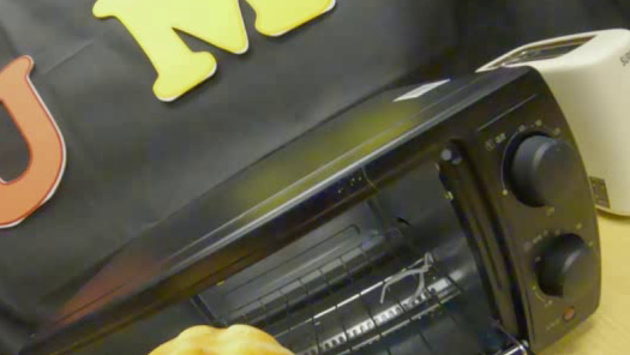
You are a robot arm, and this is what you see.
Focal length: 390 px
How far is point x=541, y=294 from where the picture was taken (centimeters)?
18.5 centimeters
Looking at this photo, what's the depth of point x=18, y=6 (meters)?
0.555 meters
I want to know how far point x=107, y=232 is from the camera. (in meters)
0.550 meters
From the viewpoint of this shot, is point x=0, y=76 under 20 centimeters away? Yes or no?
no
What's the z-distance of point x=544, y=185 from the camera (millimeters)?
162 millimeters
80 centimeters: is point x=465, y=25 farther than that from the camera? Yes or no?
no
